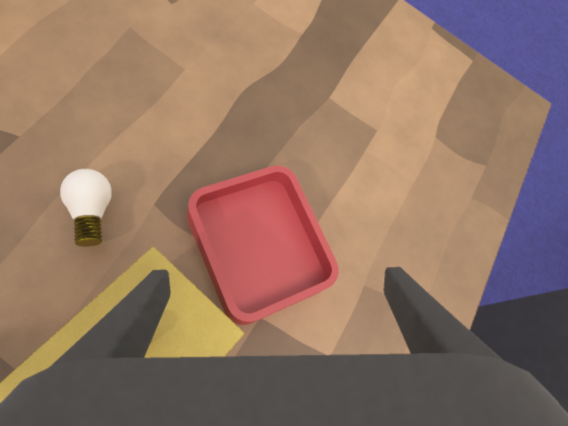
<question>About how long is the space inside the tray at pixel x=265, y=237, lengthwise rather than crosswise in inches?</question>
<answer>3.6 inches</answer>
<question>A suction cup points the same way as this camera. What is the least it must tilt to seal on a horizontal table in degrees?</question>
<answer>25°</answer>
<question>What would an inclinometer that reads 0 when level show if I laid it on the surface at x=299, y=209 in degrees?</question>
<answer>87°</answer>
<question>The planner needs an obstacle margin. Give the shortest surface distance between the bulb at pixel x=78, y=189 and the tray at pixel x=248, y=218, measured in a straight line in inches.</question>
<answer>2.1 inches</answer>
